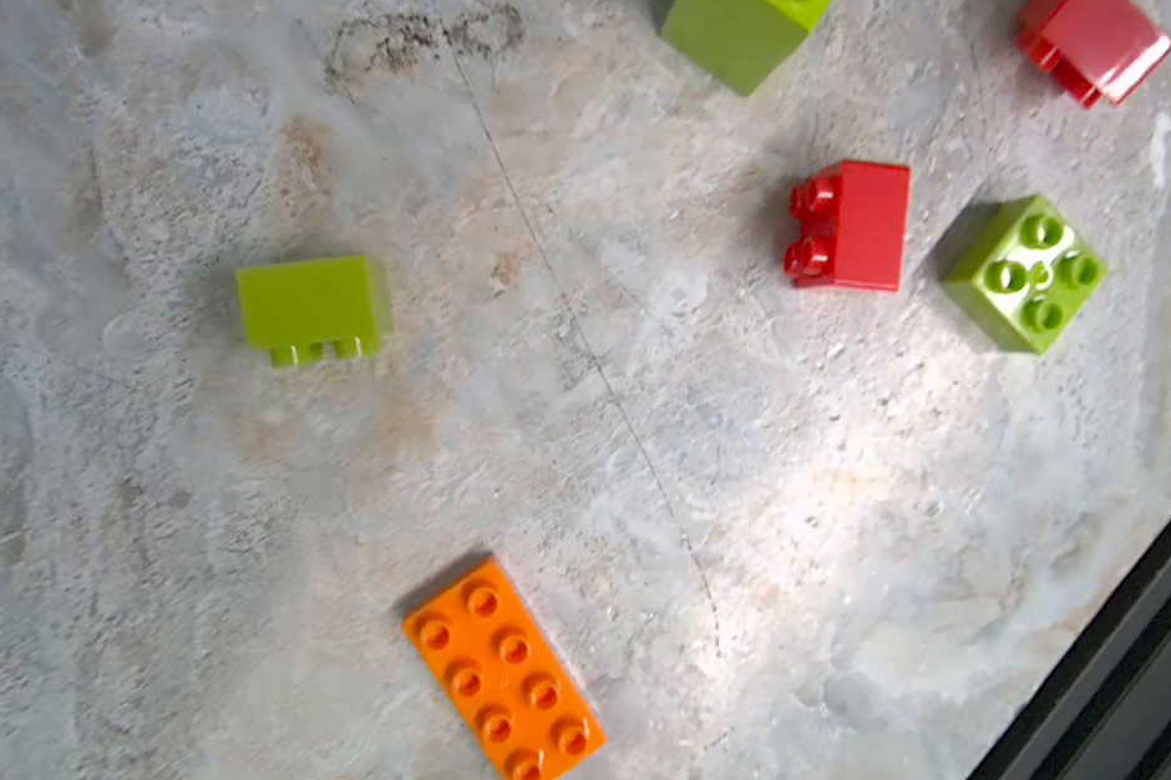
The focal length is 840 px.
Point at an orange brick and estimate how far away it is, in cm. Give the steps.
Location: (503, 679)
Edge pixels: (444, 586), (568, 773)
Apparent size = sqrt((568 - 444)^2 + (773 - 586)^2) = 224 px
Actual size ≈ 6.6 cm
Depth = focal length * actual size / apparent size = 840 * 6.6 / 224 = 24.8 cm
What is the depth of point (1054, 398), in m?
0.275
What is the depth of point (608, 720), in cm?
26.6
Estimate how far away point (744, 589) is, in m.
0.267
